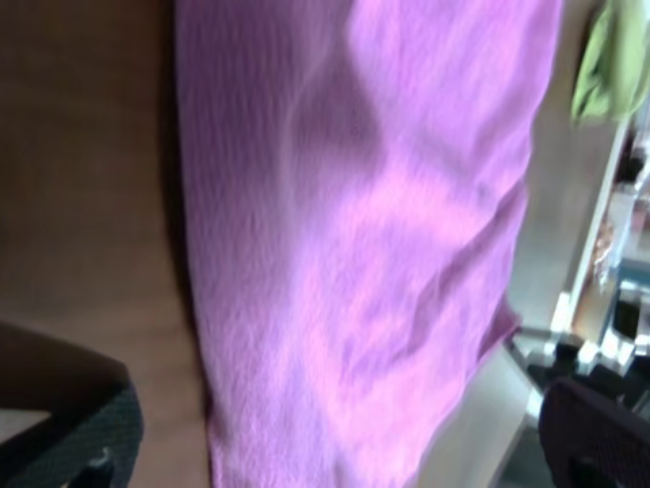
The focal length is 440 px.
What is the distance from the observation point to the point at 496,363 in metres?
0.46

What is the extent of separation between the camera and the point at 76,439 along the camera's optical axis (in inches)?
3.02

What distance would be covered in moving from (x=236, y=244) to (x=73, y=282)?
0.106ft

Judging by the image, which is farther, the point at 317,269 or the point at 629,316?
the point at 629,316

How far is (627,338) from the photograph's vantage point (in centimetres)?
36.1

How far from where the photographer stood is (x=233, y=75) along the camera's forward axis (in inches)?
3.43

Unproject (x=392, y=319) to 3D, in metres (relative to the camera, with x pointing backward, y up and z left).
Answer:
(-0.178, -0.030, -0.027)

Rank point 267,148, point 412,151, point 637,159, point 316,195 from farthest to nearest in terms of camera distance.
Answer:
point 637,159, point 412,151, point 316,195, point 267,148

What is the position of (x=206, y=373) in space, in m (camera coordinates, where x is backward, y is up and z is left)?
(-0.114, -0.033, 0.031)

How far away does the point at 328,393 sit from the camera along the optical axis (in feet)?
0.50

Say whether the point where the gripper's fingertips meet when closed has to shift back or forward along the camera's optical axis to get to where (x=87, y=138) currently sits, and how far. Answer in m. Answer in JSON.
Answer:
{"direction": "back", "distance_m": 0.019}

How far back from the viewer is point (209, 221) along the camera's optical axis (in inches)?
3.76

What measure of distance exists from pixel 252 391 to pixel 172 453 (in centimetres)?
2.5

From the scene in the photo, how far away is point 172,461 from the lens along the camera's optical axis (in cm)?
11.4

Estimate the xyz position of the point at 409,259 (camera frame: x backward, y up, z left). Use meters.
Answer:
(-0.175, -0.006, -0.034)

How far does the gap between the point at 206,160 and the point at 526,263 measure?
1.398ft

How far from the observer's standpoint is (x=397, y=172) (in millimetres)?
143

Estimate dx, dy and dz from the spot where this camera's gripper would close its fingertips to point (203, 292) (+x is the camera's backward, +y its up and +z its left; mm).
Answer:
(-6, 23, 28)

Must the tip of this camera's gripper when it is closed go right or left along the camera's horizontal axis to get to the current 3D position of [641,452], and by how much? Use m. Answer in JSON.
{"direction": "right", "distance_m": 0.044}

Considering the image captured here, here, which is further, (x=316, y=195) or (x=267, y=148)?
(x=316, y=195)

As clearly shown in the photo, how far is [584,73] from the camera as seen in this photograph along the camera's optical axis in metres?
0.40

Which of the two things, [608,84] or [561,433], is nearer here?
[561,433]

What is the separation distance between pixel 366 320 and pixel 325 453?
0.05 m

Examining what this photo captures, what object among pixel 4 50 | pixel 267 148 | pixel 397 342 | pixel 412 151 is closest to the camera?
pixel 4 50

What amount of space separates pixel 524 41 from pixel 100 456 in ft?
0.71

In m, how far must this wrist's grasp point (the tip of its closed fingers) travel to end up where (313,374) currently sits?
0.04

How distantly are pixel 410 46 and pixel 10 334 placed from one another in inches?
4.93
